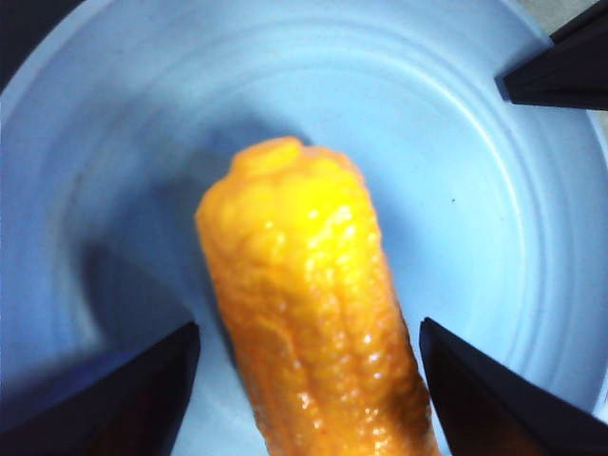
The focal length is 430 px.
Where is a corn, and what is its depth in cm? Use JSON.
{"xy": [288, 225], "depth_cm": 9.3}
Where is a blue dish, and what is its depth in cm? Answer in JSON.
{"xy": [129, 109], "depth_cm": 11.4}
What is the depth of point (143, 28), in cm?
10.8
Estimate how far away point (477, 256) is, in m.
0.163
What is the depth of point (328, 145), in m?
0.139
